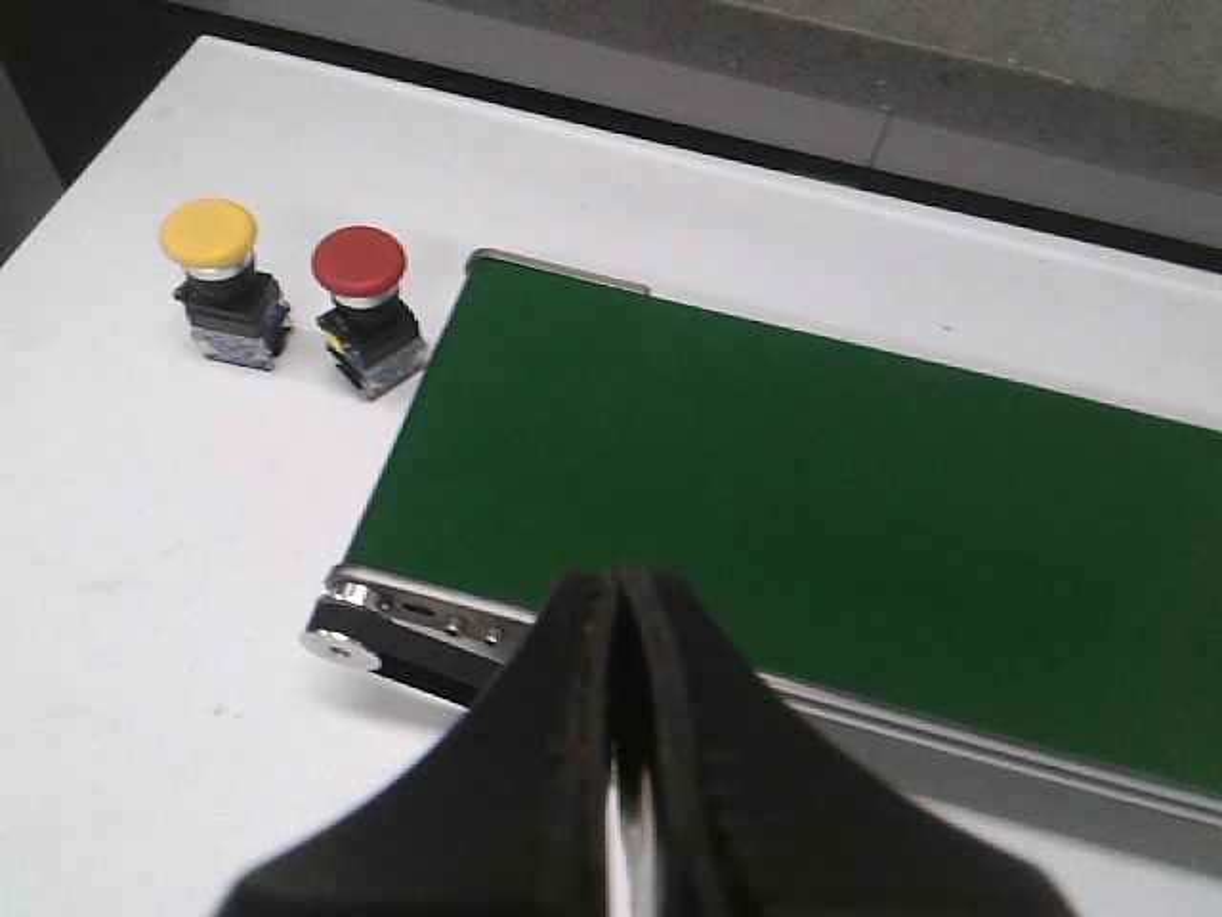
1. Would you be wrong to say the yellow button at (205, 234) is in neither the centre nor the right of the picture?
No
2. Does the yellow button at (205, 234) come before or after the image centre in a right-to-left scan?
After
